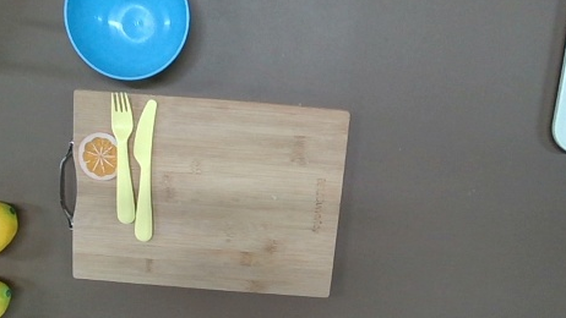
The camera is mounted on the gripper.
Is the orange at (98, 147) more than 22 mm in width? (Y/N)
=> Y.
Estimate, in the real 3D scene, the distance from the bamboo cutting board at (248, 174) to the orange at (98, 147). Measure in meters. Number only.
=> 0.183
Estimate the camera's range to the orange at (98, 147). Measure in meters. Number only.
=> 0.570
